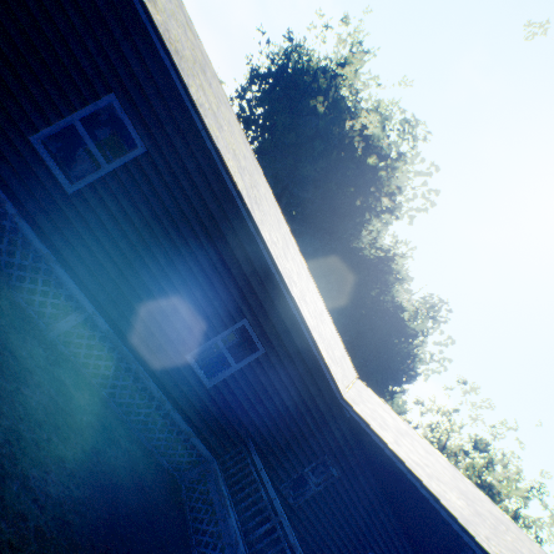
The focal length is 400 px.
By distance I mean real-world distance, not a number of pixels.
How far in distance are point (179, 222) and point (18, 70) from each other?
3.43m

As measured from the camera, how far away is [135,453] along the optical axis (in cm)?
817

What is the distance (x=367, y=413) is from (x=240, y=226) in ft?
16.9

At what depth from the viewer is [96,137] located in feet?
51.6

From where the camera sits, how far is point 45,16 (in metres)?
6.34

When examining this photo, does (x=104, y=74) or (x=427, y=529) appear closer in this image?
(x=104, y=74)

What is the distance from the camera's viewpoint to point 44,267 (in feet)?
23.9

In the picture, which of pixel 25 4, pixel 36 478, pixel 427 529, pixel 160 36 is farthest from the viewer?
pixel 427 529

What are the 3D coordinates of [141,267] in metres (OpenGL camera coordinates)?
(-2.71, 0.17, -7.84)

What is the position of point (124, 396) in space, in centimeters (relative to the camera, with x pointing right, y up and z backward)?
(-385, -300, -964)

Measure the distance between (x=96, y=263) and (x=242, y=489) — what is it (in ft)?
23.1

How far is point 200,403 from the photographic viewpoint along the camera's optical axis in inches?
359

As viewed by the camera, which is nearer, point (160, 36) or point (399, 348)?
point (160, 36)

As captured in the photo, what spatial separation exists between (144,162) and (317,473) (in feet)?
58.7

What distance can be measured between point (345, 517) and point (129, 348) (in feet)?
28.9

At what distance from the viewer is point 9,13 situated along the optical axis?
616 centimetres

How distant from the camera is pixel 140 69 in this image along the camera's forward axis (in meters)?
6.98

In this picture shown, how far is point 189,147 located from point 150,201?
124 centimetres

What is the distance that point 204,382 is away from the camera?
9002 millimetres

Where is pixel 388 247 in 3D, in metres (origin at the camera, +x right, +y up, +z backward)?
(12.15, 3.07, -44.89)

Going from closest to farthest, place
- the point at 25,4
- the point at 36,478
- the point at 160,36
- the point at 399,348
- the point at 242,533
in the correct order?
the point at 36,478 < the point at 160,36 < the point at 25,4 < the point at 242,533 < the point at 399,348

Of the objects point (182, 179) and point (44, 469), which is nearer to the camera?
point (44, 469)

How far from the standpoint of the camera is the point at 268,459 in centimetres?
1033
